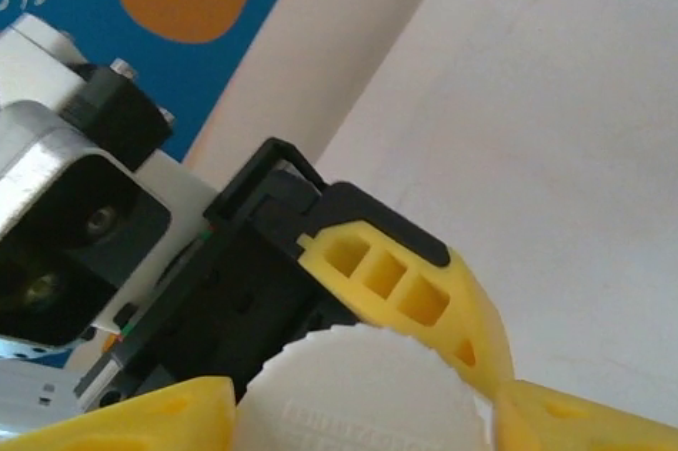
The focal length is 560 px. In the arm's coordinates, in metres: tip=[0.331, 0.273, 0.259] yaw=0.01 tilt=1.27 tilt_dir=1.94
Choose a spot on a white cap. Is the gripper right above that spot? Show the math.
White cap: at (363, 450)
Going straight down, the gripper lands at: (366, 404)
Offset right in the image ≈ 0.004 m
Offset up in the image ≈ -0.008 m
Image right, in the arm's axes = (cos(yaw), sin(yaw)) = (cos(0.01), sin(0.01)) = (1.000, 0.010)
Image up, in the arm's axes = (-sin(yaw), cos(yaw)) = (-0.010, 1.000)
Move = offset right × image right + offset up × image up = 0.004 × (1.000, 0.010) + (-0.008) × (-0.010, 1.000) = (0.004, -0.008) m
New position = tip + move = (0.331, 0.273) + (0.004, -0.008) = (0.335, 0.265) m
Length of the move = √(0.004² + (-0.008)²) = 0.009 m
Lined up (within 0.02 m)? 0.009 < 0.02, so yes
